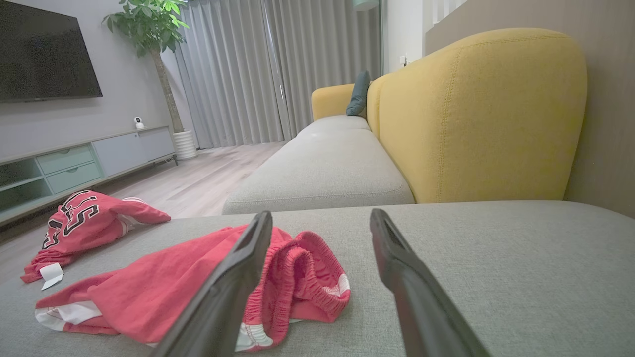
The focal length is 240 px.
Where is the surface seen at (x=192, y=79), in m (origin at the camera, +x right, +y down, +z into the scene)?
(-1.930, -1.839, 3.729)

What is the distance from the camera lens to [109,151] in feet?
7.19

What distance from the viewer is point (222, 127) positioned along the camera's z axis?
396.6 cm

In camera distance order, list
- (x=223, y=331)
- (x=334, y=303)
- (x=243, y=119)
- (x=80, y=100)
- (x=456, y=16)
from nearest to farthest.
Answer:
(x=223, y=331) → (x=334, y=303) → (x=456, y=16) → (x=80, y=100) → (x=243, y=119)

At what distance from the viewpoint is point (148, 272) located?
26.9cm

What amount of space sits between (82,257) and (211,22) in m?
4.12

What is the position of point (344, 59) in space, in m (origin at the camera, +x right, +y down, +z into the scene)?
(0.380, -1.964, 3.434)

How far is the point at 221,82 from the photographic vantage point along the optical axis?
12.152 feet

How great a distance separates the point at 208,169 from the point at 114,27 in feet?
6.39

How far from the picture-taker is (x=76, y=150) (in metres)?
1.91

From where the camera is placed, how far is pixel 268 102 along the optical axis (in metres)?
3.76

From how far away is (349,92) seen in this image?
103.88 inches

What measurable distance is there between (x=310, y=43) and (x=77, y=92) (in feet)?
8.96

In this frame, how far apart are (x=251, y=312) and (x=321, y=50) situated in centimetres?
388.5

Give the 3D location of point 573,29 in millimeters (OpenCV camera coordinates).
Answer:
(562, -371, 494)

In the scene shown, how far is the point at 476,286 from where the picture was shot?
0.820ft

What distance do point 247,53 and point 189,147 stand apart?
1.60 m

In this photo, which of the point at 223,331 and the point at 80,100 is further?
the point at 80,100

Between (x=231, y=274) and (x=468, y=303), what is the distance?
24.5 cm

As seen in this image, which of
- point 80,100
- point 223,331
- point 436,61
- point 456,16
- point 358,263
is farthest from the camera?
point 80,100

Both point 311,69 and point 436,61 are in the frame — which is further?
point 311,69

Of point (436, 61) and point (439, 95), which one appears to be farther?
point (436, 61)

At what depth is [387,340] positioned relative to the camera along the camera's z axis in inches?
8.29
